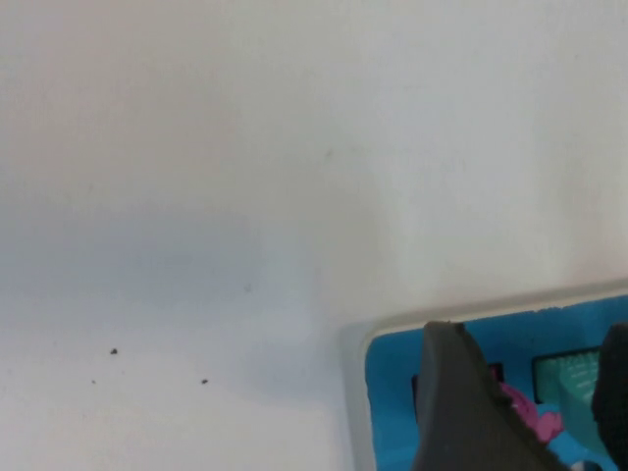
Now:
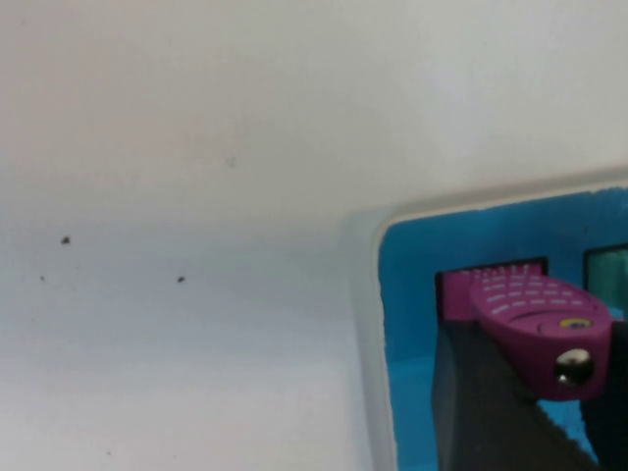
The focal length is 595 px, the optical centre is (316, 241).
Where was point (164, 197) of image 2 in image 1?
[192, 317]
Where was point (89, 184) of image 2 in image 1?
[133, 308]
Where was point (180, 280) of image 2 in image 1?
[203, 382]
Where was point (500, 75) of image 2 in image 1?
[457, 220]
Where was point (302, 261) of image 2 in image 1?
[303, 367]
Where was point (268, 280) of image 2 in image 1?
[275, 382]
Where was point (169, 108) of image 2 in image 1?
[198, 248]
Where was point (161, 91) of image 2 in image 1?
[192, 235]
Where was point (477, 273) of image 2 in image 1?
hidden
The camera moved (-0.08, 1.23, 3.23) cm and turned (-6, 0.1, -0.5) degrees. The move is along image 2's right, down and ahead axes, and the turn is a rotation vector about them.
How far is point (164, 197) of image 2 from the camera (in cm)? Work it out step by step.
Same point in image 1: (192, 317)
Lens distortion: small
Without the rotation = (192, 317) rotated by (6, -0.1, 0.5) degrees = (191, 253)
Parallax in y = 253 - 197 = 56 px
Pixels from centre = 253 - 241 = 12 px
Depth = (focal length × move down - pixels from centre × move ahead) / parallax = (595 × 1.23 - 12 × 3.23) / 56 = (731.85 - 38.76) / 56 = 693.09 / 56 = 12.4 cm
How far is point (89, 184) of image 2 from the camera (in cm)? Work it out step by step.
Same point in image 1: (133, 308)
Lens distortion: small
Without the rotation = (133, 308) rotated by (6, -0.1, 0.5) degrees = (133, 244)
Parallax in y = 244 - 184 = 60 px
Pixels from centre = 244 - 241 = 3 px
Depth = (focal length × move down - pixels from centre × move ahead) / parallax = (595 × 1.23 - 3 × 3.23) / 60 = (731.85 - 9.69) / 60 = 722.16 / 60 = 12.0 cm
